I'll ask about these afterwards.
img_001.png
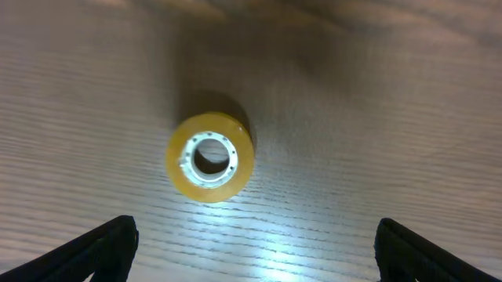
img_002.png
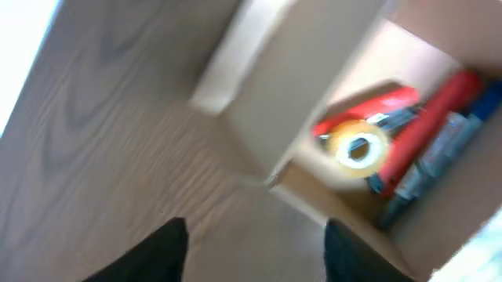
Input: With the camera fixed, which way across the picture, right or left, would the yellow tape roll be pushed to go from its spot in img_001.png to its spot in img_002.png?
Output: right
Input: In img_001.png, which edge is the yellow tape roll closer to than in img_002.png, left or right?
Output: left
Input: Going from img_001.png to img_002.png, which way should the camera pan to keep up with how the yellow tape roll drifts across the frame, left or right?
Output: right
